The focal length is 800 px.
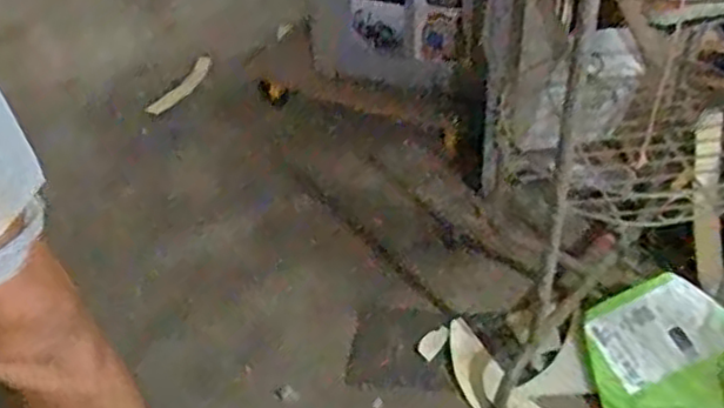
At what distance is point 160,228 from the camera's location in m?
1.409

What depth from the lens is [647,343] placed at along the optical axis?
102.7cm

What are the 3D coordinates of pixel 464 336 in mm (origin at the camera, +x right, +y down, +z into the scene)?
(141, 184, 1118)

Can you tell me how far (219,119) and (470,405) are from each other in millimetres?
860

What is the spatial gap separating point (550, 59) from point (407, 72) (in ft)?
1.232

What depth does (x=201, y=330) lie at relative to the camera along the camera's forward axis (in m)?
1.234

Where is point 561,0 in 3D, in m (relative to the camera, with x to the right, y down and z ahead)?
(0.264, -0.271, 1.093)

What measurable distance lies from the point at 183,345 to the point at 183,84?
691mm

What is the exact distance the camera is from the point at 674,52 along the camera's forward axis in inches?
41.02

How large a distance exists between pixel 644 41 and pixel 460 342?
0.472 metres

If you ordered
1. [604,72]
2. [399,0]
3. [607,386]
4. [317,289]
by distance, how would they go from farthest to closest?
[399,0], [317,289], [604,72], [607,386]

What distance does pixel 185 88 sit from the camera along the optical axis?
168.8 cm

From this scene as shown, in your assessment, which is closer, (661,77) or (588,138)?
(661,77)

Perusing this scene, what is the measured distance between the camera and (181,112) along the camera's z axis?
161.7 centimetres

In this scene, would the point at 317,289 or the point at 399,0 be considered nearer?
the point at 317,289

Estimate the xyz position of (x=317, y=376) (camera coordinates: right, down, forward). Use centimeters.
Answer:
(-6.3, 24.5, 112.6)

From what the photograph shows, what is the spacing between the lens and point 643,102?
3.650 feet

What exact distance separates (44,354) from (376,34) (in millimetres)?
1068

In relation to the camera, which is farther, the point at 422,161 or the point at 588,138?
the point at 422,161

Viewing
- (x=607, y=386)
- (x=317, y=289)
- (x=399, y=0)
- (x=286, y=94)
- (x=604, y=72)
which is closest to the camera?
(x=607, y=386)

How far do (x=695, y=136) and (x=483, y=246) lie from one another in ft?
1.220

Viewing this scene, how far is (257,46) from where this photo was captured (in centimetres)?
192.3

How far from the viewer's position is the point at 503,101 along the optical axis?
3.852 ft
